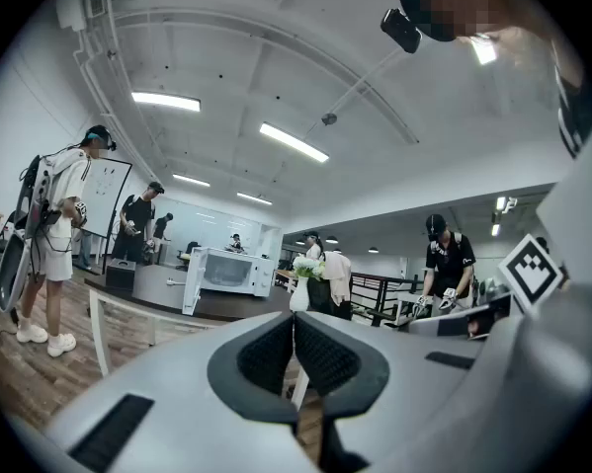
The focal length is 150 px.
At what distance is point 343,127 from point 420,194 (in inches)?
75.41

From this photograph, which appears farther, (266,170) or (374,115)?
(266,170)

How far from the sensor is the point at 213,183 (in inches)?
207.67

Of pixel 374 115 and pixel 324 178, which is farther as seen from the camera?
pixel 324 178

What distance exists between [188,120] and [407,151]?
16.479ft

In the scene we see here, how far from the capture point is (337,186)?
13.119ft

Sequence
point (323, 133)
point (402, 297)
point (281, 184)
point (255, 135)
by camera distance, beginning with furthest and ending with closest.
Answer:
point (281, 184) > point (255, 135) > point (323, 133) > point (402, 297)

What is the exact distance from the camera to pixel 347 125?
8.097ft

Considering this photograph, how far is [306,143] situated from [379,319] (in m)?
2.520

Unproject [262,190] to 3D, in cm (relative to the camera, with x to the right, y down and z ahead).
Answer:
(-138.2, -192.5, 592.5)

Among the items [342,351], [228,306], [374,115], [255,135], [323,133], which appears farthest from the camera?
[255,135]

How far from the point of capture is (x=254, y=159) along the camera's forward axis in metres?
4.215

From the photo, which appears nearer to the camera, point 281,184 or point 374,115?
point 374,115

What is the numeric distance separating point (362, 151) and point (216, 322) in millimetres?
3881

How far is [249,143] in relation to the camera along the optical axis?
353.1 cm

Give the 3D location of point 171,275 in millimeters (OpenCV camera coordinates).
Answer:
(-914, 283, 887)

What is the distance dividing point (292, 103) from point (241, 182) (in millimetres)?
3932

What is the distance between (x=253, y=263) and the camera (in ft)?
3.059

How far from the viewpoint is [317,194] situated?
15.839 ft

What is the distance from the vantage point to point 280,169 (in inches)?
175.93

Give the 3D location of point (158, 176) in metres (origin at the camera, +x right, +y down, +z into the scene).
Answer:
(-4.946, -2.205, 4.020)

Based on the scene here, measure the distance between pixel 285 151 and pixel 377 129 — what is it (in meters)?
2.309

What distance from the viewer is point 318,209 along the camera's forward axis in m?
4.648
